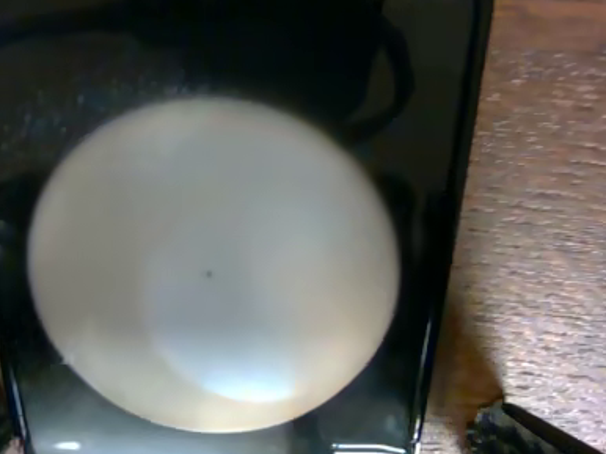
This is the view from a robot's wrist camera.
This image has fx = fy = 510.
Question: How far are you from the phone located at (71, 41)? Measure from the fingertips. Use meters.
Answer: 0.071m.

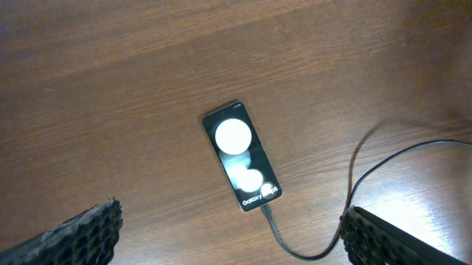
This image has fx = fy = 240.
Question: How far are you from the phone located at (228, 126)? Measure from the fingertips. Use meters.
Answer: 0.286m.

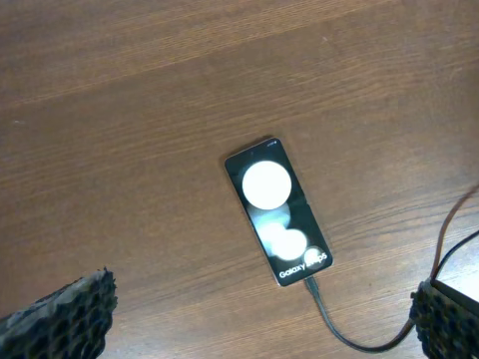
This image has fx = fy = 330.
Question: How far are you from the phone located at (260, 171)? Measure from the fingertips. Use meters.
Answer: 0.286m.

